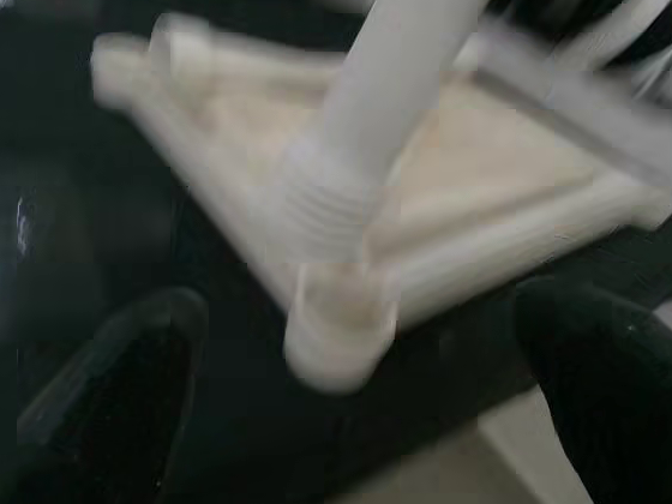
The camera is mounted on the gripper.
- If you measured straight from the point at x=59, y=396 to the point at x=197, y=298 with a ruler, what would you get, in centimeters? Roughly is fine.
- 3 cm
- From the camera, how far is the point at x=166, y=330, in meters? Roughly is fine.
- It's 0.08 m away.
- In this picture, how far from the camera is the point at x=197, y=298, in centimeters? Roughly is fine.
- About 10 cm from the camera.
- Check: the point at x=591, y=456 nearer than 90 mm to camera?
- Yes.
